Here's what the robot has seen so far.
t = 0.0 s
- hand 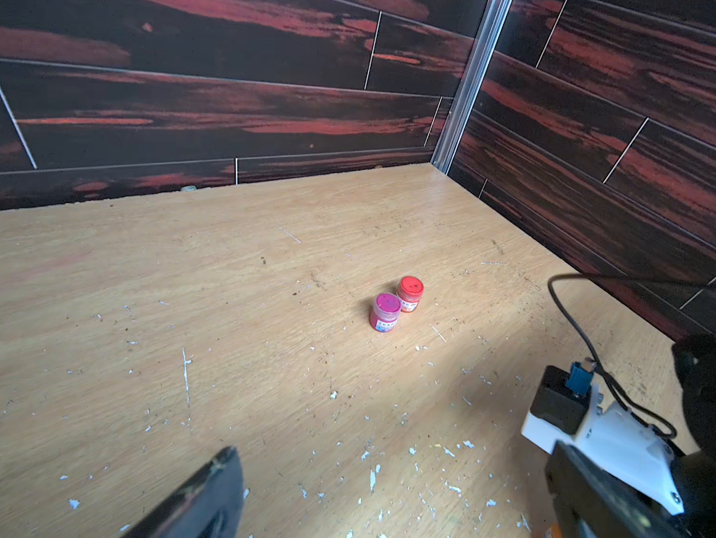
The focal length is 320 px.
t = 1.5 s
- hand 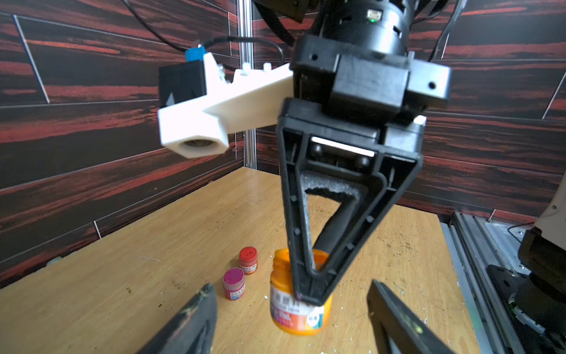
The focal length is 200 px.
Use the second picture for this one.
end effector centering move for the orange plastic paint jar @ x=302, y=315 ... right 0.2 inches, down 0.5 inches
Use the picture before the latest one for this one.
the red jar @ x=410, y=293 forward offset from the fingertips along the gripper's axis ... 11.4 inches
